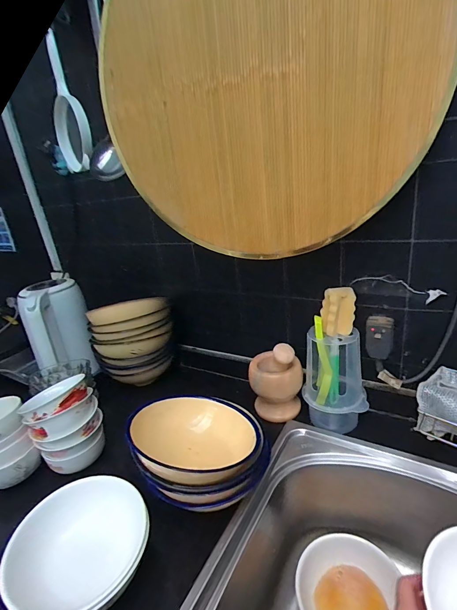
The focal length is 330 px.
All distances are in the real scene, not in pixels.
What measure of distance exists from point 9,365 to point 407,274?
39.63 inches

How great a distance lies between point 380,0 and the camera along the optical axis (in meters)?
0.36

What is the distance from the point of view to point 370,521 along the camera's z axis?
554mm

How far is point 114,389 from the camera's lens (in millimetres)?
757

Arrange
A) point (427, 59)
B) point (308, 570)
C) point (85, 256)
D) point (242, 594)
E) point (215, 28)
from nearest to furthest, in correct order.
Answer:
point (427, 59), point (215, 28), point (242, 594), point (308, 570), point (85, 256)

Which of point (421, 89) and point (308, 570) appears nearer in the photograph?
point (421, 89)

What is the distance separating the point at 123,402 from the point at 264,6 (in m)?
0.74

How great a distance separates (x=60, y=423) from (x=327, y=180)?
0.55 m

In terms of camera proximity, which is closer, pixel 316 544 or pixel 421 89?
pixel 421 89

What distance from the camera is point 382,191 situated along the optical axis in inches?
17.02

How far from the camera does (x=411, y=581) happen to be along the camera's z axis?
14.24 inches

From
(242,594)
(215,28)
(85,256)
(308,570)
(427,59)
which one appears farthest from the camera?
(85,256)

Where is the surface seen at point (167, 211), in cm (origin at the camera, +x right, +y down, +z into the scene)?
(-10.0, -15.3, 53.5)

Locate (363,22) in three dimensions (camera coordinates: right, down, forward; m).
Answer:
(0.153, -0.321, 0.372)

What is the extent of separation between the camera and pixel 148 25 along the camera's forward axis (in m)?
0.44

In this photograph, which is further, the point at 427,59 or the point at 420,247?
the point at 420,247

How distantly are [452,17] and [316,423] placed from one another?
0.60 m

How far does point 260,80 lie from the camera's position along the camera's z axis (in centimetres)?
42.3

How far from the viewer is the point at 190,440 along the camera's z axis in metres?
0.53

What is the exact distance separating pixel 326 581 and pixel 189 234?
1.988 ft

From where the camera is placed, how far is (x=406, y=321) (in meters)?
0.56

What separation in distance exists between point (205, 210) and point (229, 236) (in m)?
0.06

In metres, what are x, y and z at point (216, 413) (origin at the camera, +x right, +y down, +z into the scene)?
(-0.019, 0.176, 0.531)
